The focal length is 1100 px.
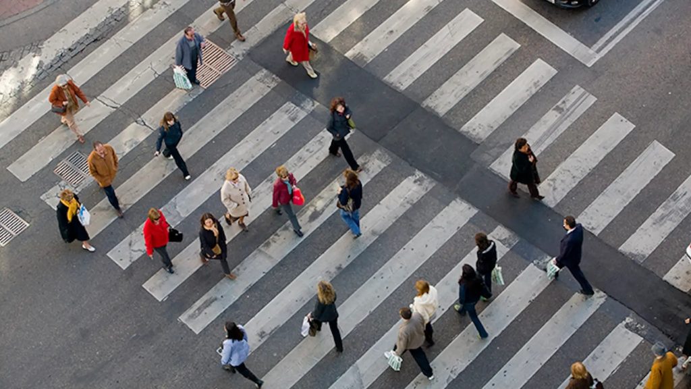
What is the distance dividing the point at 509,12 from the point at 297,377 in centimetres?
900

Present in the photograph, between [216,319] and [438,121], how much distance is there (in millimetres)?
5683

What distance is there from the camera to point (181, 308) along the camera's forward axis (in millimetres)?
18766

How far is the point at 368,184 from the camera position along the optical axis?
65.8 ft

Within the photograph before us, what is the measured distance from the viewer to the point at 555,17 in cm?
2231

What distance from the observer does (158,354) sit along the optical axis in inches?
721

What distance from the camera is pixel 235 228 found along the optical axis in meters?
19.6

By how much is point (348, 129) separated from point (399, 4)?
4.17 metres

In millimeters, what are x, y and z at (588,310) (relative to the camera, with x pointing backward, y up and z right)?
(-18391, -1930, 4046)

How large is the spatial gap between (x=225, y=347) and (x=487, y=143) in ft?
22.4

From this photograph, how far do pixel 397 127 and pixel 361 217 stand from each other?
213cm

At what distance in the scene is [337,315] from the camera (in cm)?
1711

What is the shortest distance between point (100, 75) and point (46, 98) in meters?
1.14

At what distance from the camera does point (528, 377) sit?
1770cm

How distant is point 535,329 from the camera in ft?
59.8

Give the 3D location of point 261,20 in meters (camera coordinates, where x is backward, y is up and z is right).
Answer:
(-22.53, 3.55, -1.72)

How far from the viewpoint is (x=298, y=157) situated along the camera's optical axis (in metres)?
20.5

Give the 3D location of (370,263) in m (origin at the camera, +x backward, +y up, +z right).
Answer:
(-19.08, -1.20, 0.43)
